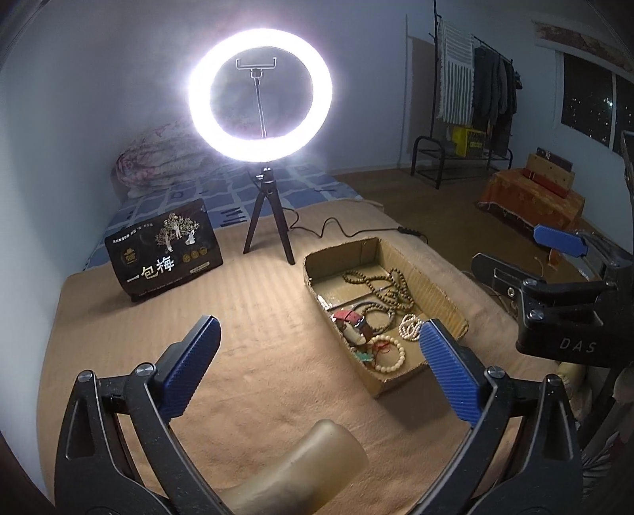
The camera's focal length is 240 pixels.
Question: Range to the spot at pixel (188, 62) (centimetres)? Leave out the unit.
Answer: 100.1

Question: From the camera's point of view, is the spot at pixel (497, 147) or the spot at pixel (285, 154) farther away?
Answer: spot at pixel (497, 147)

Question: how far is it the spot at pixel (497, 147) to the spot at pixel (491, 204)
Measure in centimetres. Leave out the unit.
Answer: 107.8

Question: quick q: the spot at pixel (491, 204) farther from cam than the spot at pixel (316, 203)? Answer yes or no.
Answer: yes

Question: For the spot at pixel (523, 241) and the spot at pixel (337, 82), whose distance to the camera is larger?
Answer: spot at pixel (337, 82)

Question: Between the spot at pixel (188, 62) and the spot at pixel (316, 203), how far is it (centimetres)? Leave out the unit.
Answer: 128.9

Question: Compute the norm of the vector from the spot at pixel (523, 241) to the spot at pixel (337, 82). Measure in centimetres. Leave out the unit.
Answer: 174.3

